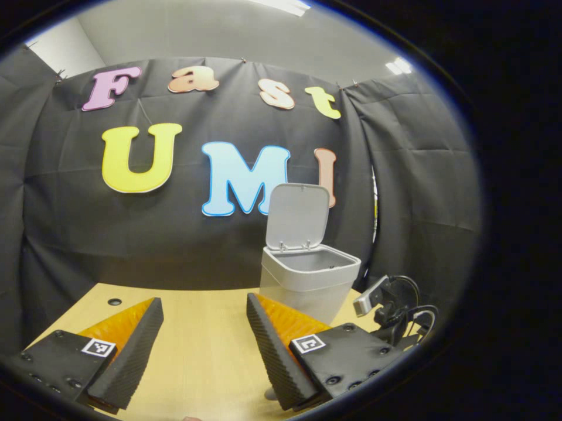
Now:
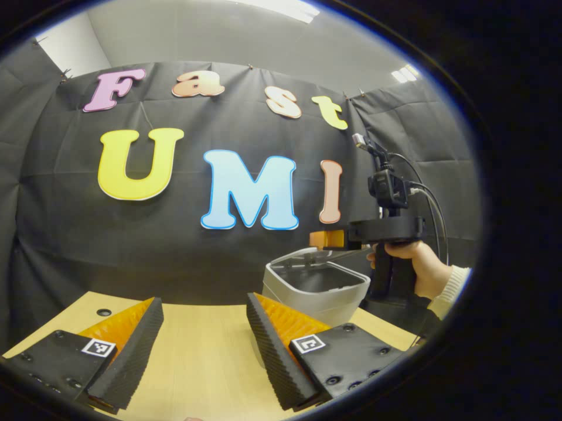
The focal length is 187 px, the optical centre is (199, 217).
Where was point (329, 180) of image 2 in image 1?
[323, 167]
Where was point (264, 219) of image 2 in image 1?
[261, 205]
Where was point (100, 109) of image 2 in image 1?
[99, 107]
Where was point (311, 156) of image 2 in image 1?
[305, 144]
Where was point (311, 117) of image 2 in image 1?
[304, 107]
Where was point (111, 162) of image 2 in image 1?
[114, 158]
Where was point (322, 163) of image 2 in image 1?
[316, 151]
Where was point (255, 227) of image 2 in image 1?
[253, 213]
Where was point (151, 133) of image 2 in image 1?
[150, 129]
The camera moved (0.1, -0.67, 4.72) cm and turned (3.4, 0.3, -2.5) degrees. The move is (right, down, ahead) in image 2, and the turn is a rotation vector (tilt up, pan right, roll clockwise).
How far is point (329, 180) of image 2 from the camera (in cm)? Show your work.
In image 1: (323, 167)
Lens distortion: too large to triangulate
Depth ≈ 74.2 cm
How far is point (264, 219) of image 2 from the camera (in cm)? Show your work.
In image 1: (261, 205)
Lens distortion: small
With the camera's turn undone = (261, 205) rotated by (-3.4, -0.3, 2.5) degrees = (260, 219)
Shift in x = 260 - 264 = -4 px, too small to triangulate
Depth ≈ 70.3 cm
